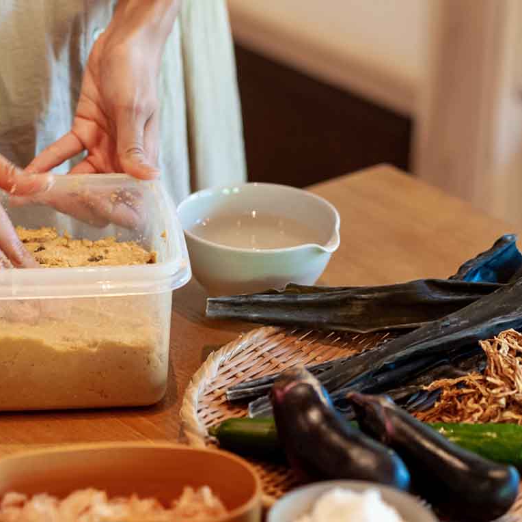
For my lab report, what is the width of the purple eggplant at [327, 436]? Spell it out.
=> Four centimetres.
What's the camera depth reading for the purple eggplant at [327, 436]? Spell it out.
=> One hundred two centimetres.
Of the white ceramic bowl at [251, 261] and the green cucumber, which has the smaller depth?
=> The green cucumber.
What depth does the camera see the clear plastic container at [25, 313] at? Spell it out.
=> One hundred twelve centimetres.
